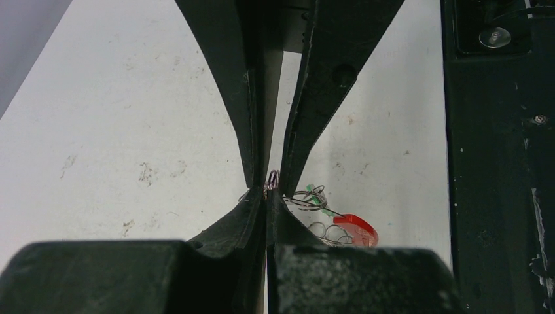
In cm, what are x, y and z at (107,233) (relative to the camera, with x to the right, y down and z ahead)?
(-21.0, 9.1, 34.8)

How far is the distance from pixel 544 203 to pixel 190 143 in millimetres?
374

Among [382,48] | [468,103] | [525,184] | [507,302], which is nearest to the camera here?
[507,302]

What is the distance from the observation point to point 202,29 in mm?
92

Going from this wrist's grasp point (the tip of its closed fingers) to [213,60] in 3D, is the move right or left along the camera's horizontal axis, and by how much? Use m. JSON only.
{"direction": "left", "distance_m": 0.017}

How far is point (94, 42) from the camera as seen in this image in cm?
52.3

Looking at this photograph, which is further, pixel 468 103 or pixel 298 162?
pixel 468 103

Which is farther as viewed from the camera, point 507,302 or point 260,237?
point 507,302

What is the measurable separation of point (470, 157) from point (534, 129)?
0.065m

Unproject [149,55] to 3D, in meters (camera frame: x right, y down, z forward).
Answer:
(-0.209, -0.173, 0.466)

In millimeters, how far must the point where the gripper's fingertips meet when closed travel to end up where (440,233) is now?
197

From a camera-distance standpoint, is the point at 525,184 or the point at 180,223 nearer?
the point at 525,184

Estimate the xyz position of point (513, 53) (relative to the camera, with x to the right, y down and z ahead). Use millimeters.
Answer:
(259, -117, 305)

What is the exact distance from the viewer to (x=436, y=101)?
0.310 m

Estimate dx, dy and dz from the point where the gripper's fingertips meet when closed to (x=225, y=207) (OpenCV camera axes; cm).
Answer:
(-5.2, 3.6, 17.3)

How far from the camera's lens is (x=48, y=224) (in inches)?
14.90

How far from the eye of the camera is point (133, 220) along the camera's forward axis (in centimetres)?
34.7

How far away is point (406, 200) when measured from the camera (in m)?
0.277

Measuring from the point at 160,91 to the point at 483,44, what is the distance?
0.423m

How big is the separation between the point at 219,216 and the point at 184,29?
0.333m

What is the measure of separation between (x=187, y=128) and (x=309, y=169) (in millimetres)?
178

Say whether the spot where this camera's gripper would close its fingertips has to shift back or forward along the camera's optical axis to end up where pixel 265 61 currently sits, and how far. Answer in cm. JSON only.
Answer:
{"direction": "back", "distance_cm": 4.3}

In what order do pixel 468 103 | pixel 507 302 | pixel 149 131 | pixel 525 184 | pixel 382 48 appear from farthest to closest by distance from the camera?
pixel 149 131, pixel 382 48, pixel 468 103, pixel 525 184, pixel 507 302

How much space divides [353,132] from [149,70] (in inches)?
13.28

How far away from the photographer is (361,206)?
0.285 metres

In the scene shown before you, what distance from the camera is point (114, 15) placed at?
541 mm

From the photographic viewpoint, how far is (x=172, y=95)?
16.37 inches
